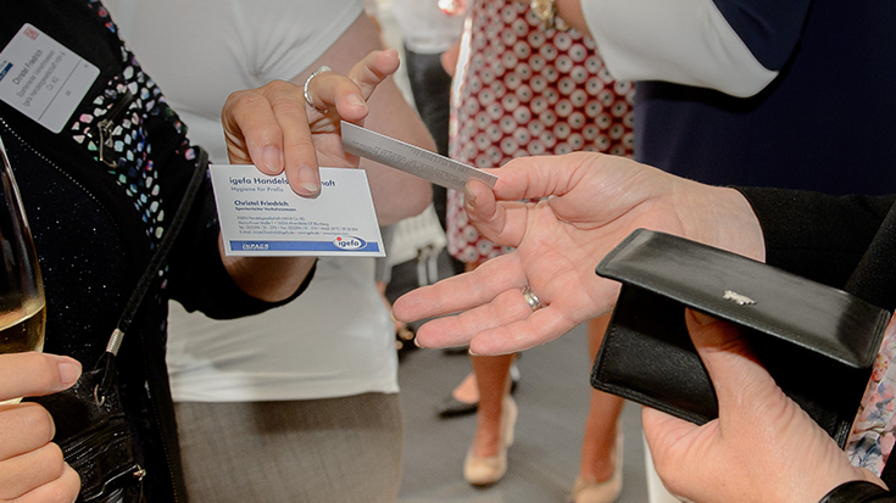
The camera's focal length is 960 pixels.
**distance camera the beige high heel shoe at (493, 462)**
Depth: 157.0 cm.

